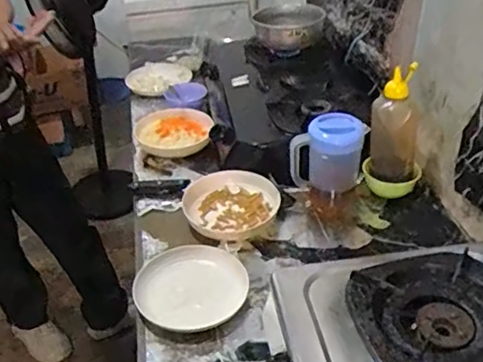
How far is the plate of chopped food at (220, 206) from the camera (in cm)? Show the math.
Opposite edges: (181, 202), (281, 202)
Actual size ≈ 19.3 cm
Size in the image = 281 - 181 = 100 px
Focal length ≈ 560 px
Depth = focal length * actual size / size in the image = 560 * 19.3 / 100 = 108.1 cm
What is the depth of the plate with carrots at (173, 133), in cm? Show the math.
Opposite edges: (134, 127), (212, 127)
Actual size ≈ 18.3 cm
Size in the image = 212 - 134 = 78 px
Depth = focal length * actual size / size in the image = 560 * 18.3 / 78 = 131.4 cm
